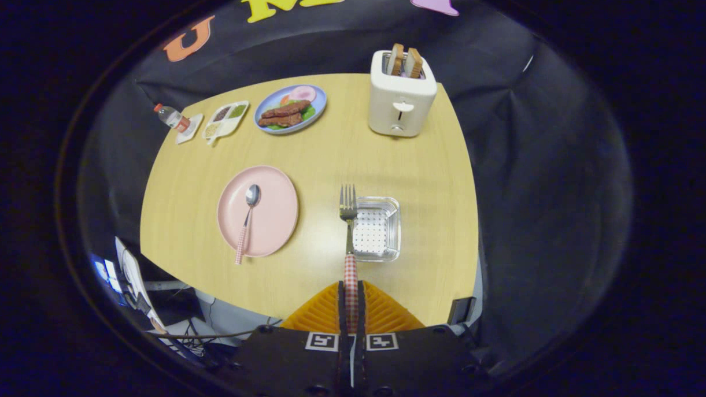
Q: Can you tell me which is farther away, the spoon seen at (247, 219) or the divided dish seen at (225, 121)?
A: divided dish
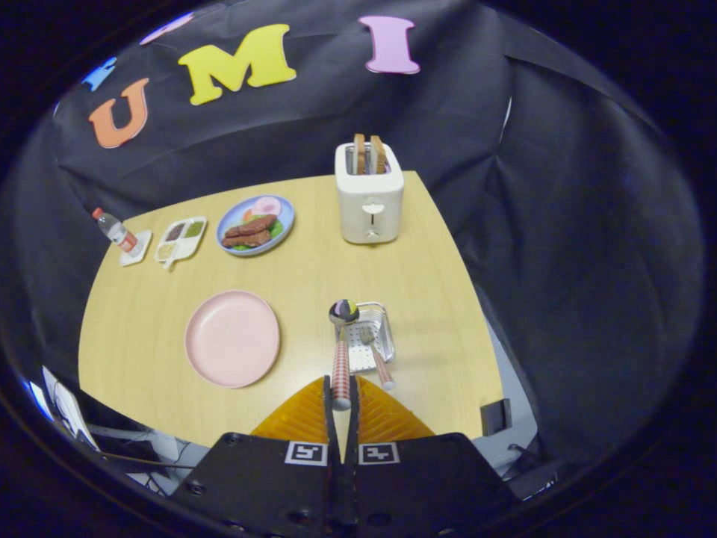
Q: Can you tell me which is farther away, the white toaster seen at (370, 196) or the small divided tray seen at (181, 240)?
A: small divided tray
